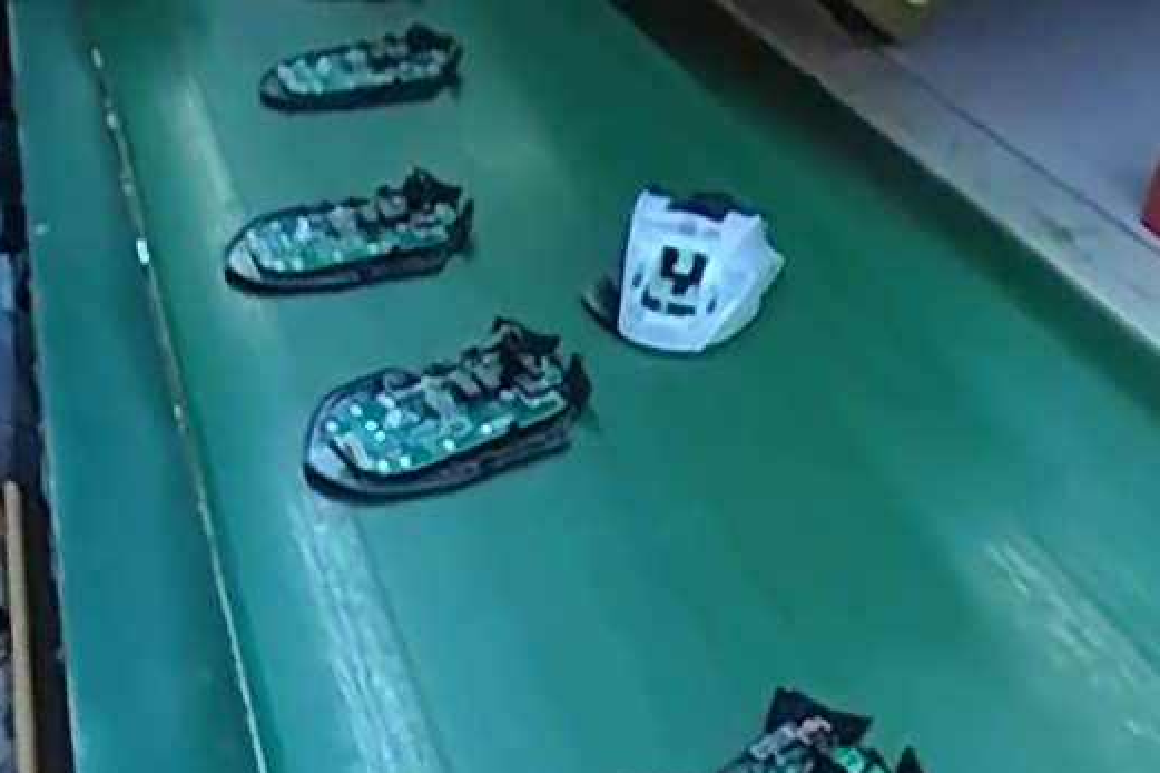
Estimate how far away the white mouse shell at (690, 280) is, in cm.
58.8
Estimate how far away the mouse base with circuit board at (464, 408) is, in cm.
52.9
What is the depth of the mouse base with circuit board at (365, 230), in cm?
63.7
